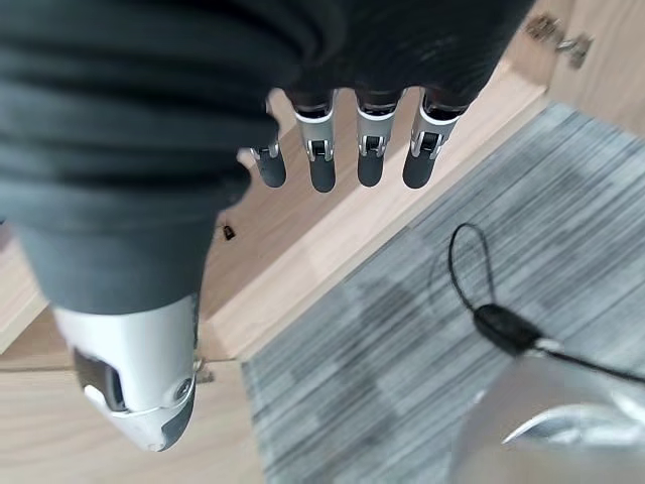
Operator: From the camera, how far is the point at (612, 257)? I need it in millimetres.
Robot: Looks like 530 millimetres.
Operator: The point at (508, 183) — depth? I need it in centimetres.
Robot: The point at (508, 183) sits about 62.3 centimetres away.
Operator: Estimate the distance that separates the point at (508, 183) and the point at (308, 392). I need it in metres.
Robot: Looks like 0.586 metres.
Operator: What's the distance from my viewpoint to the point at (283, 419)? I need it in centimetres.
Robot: Roughly 67.9 centimetres from the viewpoint.
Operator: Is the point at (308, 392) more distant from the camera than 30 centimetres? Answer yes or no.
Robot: yes
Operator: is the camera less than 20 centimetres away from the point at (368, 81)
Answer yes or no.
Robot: yes
